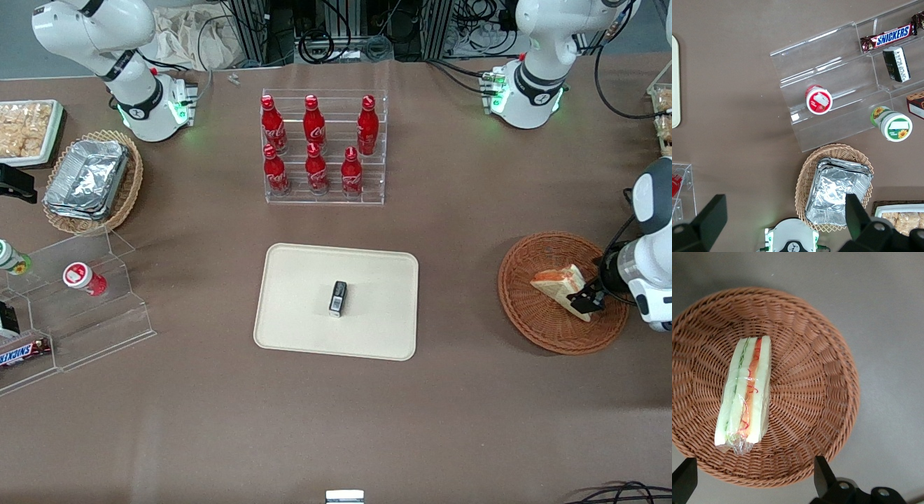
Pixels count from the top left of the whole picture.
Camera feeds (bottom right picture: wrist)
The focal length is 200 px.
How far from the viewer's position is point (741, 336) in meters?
0.30

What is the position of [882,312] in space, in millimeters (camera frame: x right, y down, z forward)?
(124, -97, 309)

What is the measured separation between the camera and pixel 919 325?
12.33 inches

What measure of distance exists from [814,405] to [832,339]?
11.4 centimetres

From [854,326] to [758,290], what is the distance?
0.15m

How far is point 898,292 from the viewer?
0.996 ft

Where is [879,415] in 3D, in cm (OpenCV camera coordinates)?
(13.4, 6.2, 34.4)

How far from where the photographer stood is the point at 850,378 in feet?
0.90

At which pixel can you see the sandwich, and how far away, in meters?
(747,396), 0.238 meters

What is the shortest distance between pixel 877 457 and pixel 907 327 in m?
0.22

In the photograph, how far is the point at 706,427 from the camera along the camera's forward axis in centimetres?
33.5

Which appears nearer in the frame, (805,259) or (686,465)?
(686,465)

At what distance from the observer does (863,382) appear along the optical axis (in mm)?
332

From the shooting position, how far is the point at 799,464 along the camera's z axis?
0.32 m

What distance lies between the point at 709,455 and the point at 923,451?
0.36 m

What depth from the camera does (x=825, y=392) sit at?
32.1cm

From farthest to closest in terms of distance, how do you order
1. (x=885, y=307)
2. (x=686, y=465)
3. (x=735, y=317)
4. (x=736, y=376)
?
(x=885, y=307), (x=735, y=317), (x=736, y=376), (x=686, y=465)

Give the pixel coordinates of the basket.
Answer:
(825, 409)

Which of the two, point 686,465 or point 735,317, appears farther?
point 735,317
